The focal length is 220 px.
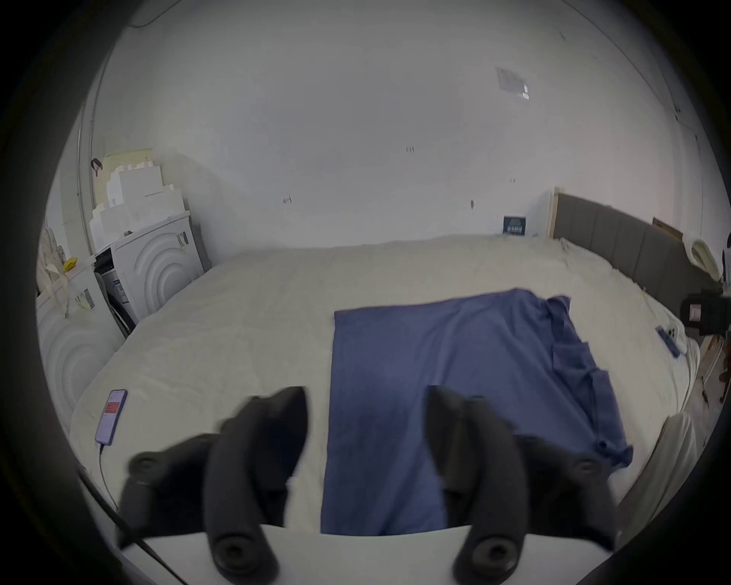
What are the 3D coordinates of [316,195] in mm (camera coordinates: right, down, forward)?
(-253, -500, 1012)

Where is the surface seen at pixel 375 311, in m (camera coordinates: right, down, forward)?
(0.023, 0.044, 0.522)

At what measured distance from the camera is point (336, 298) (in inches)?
23.21

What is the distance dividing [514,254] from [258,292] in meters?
1.020

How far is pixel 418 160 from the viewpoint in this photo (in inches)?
36.58

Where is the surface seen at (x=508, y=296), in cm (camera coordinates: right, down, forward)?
(37.7, 0.9, 49.5)

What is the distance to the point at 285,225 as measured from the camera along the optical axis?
3.558 ft

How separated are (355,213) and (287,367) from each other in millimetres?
884

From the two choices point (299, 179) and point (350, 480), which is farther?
point (299, 179)

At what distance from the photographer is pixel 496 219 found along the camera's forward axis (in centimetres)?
106.6

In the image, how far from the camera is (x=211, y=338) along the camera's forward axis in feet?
1.489

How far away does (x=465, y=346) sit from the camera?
39.2cm

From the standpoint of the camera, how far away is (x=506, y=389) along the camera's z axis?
0.293 m

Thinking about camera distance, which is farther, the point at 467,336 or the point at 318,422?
the point at 467,336

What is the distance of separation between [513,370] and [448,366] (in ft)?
0.423

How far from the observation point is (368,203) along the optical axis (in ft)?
3.413

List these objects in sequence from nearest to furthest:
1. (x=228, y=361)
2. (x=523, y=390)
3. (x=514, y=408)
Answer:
(x=514, y=408)
(x=523, y=390)
(x=228, y=361)

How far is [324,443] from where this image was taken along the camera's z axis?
0.254 m

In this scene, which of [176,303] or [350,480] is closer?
[350,480]

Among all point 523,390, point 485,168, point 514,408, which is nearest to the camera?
point 514,408

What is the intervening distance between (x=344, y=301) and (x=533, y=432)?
0.512 m

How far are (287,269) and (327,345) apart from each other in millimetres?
498

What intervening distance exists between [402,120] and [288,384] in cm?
116.0
